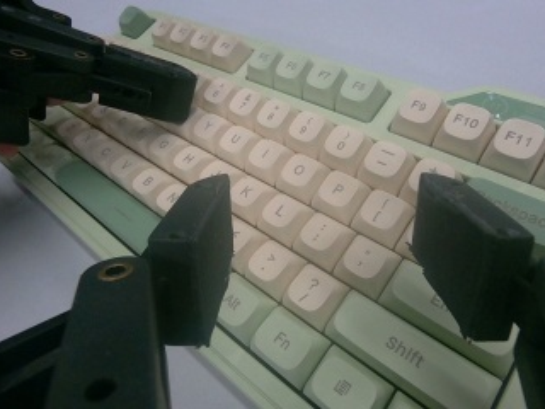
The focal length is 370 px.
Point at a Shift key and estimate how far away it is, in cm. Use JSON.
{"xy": [426, 370], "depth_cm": 10.5}
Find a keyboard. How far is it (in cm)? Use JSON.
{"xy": [324, 133], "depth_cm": 15.6}
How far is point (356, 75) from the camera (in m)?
0.162
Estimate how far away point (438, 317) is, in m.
0.111
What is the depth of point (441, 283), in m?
0.086
